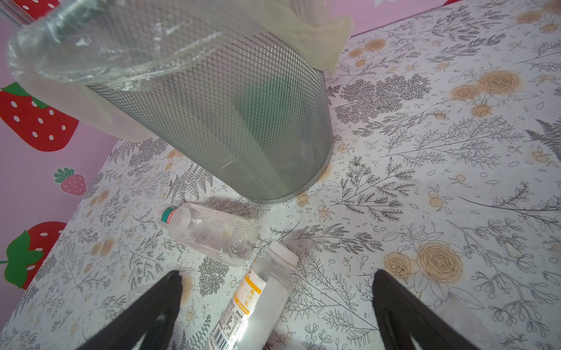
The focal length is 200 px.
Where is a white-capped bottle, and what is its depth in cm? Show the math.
Position in the image: (250, 316)
Endpoints: (235, 292), (278, 317)
Size in pixels = sqrt((278 - 235)^2 + (317 - 292)^2) = 50 px
Real size ≈ 5.7 cm
Distance from the camera = focal length * real size / size in pixels = 200 * 5.7 / 50 = 22.8 cm
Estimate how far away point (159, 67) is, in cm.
12.2
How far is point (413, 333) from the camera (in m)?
0.069
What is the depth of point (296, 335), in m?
0.237
